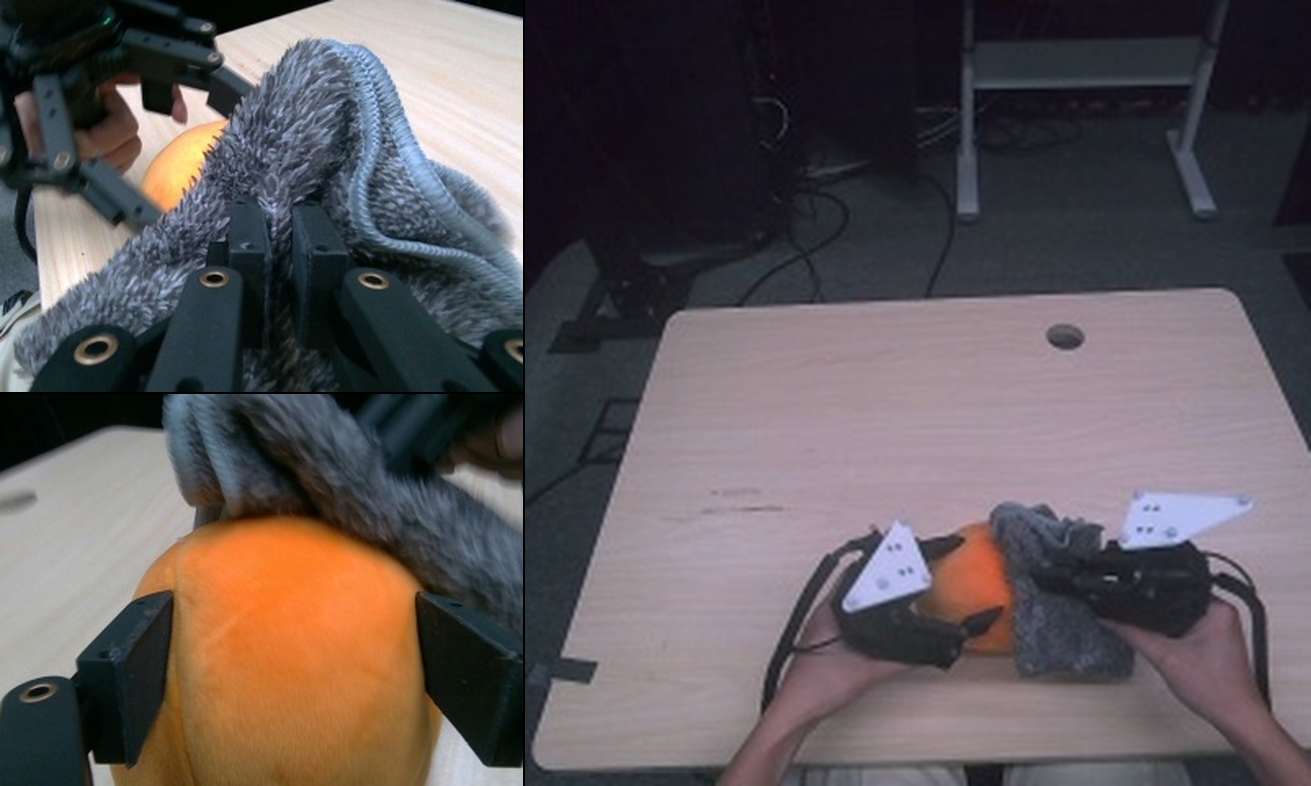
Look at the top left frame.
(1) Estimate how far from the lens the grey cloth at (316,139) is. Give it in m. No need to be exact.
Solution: 0.08m
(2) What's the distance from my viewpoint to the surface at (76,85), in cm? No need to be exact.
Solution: 16cm
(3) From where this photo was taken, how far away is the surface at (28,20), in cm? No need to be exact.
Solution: 15cm
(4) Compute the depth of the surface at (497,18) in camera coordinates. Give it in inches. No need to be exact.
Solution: 19in
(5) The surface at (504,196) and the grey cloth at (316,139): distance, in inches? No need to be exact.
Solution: 9in
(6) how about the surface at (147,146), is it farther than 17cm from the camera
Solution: Yes
